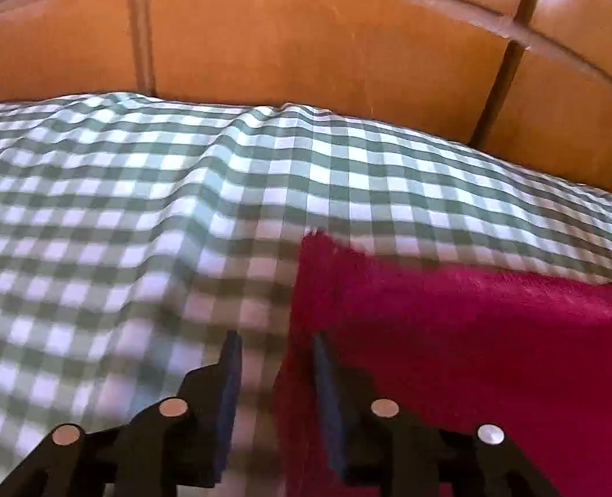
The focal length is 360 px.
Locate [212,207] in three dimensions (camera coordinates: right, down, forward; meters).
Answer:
(-0.058, -0.026, 0.216)

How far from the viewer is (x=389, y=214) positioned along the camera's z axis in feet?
0.777

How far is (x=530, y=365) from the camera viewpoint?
0.527 feet

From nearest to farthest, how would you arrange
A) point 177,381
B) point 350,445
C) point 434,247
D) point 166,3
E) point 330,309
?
point 350,445, point 177,381, point 330,309, point 434,247, point 166,3

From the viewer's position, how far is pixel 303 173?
0.250 meters

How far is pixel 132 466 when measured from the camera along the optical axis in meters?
0.054

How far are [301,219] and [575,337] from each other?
0.193 m

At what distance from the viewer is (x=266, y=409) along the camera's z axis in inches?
5.77

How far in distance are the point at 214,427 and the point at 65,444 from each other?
0.115 feet

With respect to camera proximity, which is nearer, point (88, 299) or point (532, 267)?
point (88, 299)

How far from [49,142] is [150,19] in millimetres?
163

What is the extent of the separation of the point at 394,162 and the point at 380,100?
126mm

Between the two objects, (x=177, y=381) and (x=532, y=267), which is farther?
(x=532, y=267)

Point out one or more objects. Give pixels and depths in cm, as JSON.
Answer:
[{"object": "red garment", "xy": [504, 348], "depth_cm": 16.7}, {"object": "bed", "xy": [42, 244], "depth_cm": 18.6}]

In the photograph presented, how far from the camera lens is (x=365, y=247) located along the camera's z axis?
21.6 cm

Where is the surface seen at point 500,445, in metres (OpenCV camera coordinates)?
(0.046, 0.044, 0.064)

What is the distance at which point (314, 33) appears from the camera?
0.307m

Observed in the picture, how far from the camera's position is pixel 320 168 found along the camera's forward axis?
0.256 m
